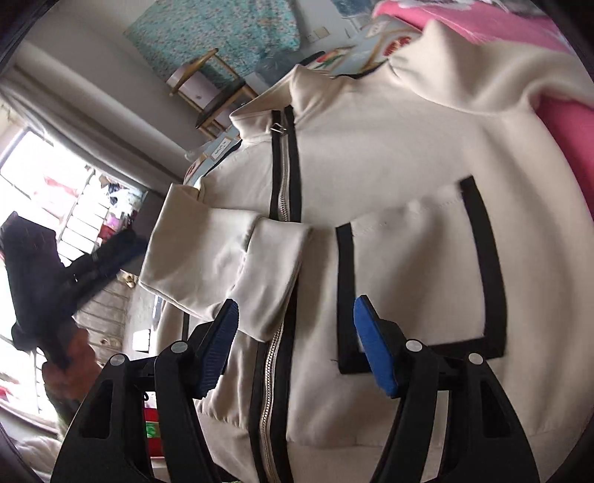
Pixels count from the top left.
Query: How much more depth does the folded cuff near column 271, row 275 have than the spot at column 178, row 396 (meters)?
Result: 0.162
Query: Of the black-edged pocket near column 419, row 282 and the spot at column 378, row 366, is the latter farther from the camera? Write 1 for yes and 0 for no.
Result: 0
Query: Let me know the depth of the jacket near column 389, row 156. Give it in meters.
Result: 0.181
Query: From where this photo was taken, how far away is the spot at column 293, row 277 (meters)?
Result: 0.199
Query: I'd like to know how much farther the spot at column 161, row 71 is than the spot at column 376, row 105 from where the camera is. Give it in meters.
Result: 1.053
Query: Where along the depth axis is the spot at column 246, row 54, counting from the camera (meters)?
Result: 1.300
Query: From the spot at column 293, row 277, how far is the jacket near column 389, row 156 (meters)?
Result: 0.138
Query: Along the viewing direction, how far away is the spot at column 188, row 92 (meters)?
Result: 1.297
